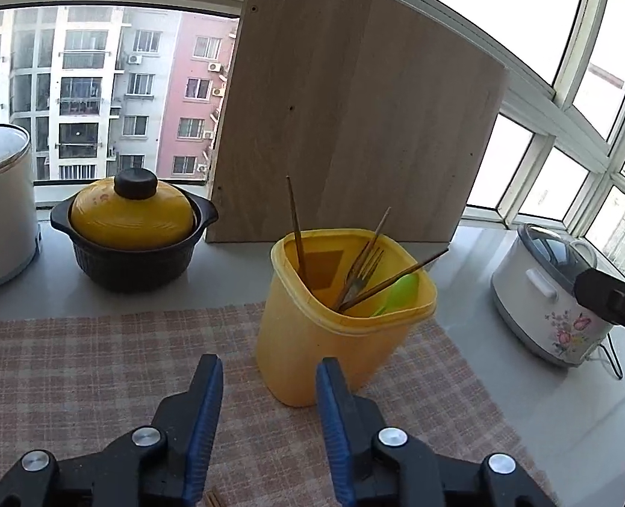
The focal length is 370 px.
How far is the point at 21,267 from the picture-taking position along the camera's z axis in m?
0.342

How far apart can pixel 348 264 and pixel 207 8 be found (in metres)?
0.385

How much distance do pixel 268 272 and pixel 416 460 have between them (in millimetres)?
452

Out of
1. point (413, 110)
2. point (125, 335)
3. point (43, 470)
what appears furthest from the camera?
point (413, 110)

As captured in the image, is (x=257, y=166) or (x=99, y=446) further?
(x=257, y=166)

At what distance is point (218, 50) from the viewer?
0.484m

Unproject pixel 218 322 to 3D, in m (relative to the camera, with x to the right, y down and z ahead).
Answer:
(-0.105, 0.077, 0.403)

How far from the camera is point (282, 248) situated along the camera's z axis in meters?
0.303

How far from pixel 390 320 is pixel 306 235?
0.368 feet

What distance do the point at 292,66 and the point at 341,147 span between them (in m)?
0.147

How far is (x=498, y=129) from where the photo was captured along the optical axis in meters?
0.882

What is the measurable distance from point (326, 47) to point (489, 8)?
1.661ft

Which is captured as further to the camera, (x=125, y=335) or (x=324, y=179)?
(x=324, y=179)

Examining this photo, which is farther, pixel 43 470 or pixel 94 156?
pixel 94 156

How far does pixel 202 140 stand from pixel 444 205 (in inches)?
19.14

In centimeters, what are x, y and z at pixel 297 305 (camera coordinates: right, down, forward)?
(-1.1, 3.8, 26.9)

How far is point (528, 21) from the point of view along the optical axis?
69.4 cm

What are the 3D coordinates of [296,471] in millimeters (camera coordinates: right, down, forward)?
(-9, 192, 289)

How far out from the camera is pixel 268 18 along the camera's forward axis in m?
0.392

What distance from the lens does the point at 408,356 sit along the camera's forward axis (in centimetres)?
45.9

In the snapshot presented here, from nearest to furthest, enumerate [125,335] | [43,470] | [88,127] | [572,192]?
[43,470] → [125,335] → [88,127] → [572,192]

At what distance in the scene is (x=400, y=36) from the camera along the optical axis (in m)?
0.486

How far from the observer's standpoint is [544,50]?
0.777 m
